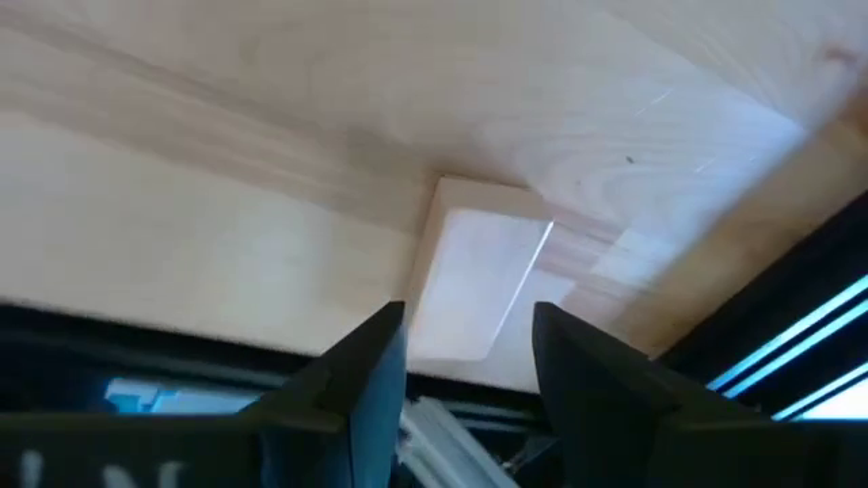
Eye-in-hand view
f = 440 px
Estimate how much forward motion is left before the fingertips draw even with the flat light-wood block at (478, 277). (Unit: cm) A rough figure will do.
Approx. 2 cm.
